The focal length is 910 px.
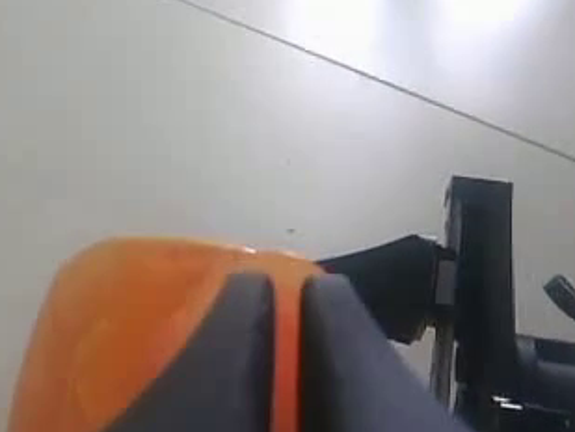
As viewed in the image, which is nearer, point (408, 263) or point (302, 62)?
point (408, 263)

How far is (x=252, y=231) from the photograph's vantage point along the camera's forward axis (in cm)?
53.0

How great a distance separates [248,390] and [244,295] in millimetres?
22

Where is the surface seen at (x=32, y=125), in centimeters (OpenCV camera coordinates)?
(-15.3, -5.4, 55.0)

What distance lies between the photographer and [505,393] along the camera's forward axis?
0.861 feet

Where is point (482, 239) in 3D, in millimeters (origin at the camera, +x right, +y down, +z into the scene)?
(61, 7, 285)

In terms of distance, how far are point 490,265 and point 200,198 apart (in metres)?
0.28

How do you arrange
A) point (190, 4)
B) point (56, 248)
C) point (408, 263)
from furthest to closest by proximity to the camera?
point (190, 4)
point (56, 248)
point (408, 263)

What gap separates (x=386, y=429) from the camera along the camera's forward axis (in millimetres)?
80

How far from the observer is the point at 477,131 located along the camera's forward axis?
2.144 feet

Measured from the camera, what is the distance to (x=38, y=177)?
0.52 metres

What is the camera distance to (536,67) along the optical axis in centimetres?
74.9

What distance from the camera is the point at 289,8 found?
71.4 centimetres

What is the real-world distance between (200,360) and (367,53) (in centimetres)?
62.4

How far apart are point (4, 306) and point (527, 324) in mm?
286

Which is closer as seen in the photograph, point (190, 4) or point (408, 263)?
point (408, 263)

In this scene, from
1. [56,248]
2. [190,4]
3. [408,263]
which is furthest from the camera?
[190,4]

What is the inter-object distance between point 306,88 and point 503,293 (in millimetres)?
383

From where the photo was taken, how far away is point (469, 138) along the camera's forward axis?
2.119 feet

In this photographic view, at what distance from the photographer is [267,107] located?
614mm

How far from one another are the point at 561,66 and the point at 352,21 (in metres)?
0.18

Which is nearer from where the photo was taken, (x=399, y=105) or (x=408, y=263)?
(x=408, y=263)

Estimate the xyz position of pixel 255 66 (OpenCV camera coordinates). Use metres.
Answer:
(-0.023, -0.107, 0.645)
